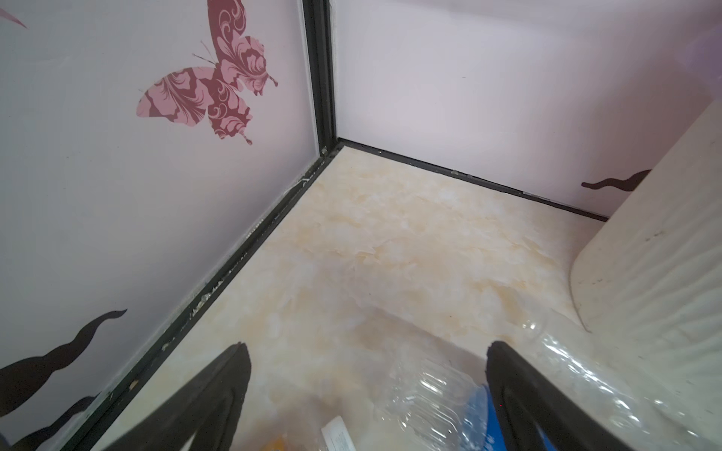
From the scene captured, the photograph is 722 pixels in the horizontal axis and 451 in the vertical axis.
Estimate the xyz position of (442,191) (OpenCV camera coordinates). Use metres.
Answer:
(0.129, -0.037, 0.420)

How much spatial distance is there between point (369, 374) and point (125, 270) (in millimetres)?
265

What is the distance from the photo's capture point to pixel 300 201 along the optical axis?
39.6 centimetres

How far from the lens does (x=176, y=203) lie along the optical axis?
285 millimetres

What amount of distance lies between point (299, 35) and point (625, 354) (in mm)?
540

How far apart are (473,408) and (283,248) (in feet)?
0.847

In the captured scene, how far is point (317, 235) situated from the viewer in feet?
1.158

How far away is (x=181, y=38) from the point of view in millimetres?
243

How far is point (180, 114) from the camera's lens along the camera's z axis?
26.3cm

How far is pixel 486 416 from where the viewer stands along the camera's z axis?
179 mm

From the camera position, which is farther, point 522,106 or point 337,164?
point 337,164

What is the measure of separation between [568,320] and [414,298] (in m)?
0.173

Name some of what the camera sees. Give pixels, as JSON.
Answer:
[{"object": "clear blue-labelled bottle", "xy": [426, 394]}]

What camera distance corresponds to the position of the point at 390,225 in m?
0.368

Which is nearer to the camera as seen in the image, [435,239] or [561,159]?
[435,239]

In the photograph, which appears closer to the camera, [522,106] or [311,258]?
[311,258]

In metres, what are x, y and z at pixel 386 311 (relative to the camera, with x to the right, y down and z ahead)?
(0.024, 0.102, 0.286)

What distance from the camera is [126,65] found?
0.211 metres
